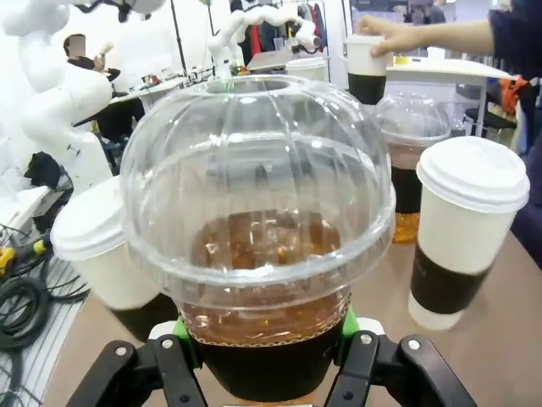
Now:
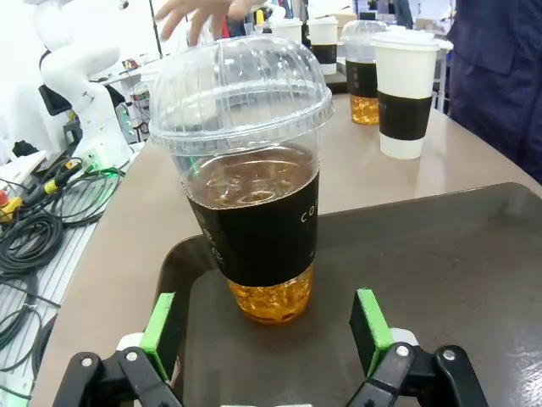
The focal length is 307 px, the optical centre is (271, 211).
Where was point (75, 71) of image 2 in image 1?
[56, 121]
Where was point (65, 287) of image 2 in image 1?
[45, 384]
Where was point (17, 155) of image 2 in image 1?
[34, 167]
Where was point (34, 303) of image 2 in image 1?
[17, 390]
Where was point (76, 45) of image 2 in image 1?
[58, 89]
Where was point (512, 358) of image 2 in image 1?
out of view
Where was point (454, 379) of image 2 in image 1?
on the gripper
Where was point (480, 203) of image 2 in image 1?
out of view
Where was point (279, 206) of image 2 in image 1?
moved
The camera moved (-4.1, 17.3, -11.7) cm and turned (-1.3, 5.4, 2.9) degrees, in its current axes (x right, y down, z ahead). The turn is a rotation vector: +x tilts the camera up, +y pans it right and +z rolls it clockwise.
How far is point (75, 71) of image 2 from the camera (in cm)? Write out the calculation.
Same point in image 1: (56, 121)
Lens distortion: too large to triangulate
Depth ≈ 62.3 cm
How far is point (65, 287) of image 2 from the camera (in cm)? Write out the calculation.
Same point in image 1: (45, 384)
Lens distortion: too large to triangulate
Depth ≈ 46.1 cm
